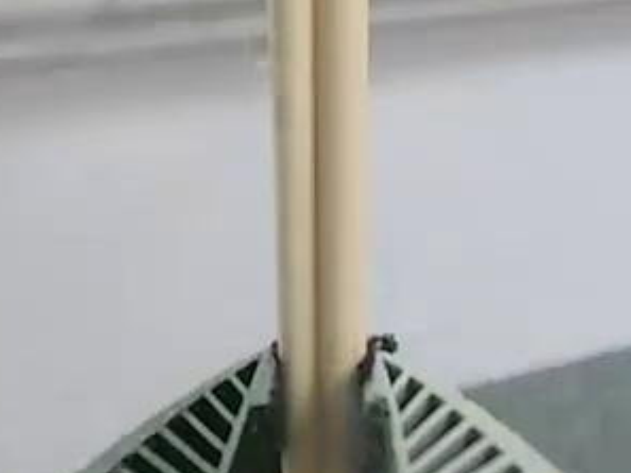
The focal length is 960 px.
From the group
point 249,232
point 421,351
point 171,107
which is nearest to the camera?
point 171,107

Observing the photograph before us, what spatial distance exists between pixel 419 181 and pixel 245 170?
0.10m

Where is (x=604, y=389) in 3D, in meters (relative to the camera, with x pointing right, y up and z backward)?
(0.174, -0.092, -0.579)

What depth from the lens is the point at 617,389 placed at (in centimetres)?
57.8

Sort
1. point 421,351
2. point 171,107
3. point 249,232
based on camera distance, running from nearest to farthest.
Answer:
point 171,107 < point 249,232 < point 421,351

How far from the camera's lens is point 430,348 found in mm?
559

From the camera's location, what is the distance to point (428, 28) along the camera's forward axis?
45.6 centimetres

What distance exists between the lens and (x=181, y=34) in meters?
0.39

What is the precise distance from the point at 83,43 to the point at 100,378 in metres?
0.19

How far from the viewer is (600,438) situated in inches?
21.39

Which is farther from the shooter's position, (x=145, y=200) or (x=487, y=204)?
(x=487, y=204)

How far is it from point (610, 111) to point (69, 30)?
29.7cm

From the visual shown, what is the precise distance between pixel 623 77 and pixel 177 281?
0.26 metres

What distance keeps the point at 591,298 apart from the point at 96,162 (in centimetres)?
31.5

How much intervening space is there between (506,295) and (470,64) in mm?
151

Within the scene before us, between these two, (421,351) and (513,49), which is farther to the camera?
(421,351)

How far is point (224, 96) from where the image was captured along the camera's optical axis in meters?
0.44

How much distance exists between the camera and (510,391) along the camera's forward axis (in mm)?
577

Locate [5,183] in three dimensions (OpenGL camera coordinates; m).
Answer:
(-0.136, 0.023, -0.423)

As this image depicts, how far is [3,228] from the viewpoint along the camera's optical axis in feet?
1.43

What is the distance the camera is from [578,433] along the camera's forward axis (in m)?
0.55

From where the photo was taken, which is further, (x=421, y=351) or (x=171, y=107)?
(x=421, y=351)

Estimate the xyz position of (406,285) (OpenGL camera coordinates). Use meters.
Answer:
(0.051, -0.027, -0.531)
